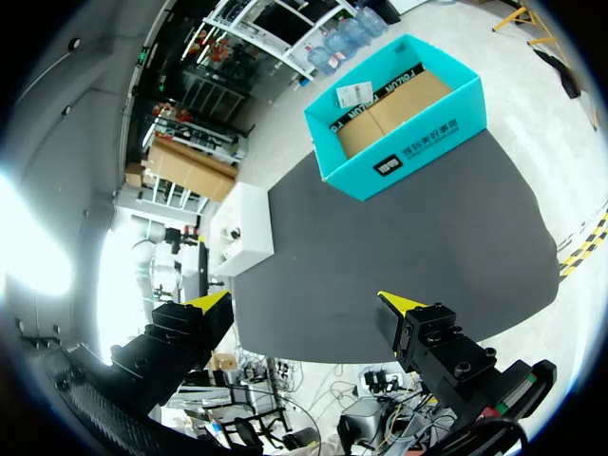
Not the pixel distance, the real one: how far is the teal box at (399, 142) from the point at (163, 214)?
A. 334.6 centimeters
B. 951.9 centimeters
C. 564.4 centimeters
C.
Is the white shoebox at (242, 223) nearer to the point the photo was taken from than the teal box at (399, 142)?
A. No
B. Yes
A.
What is the range offset of the point at (163, 214) behind the point at (326, 197)?
A. 376.3 centimeters
B. 98.7 centimeters
C. 192.7 centimeters
A.
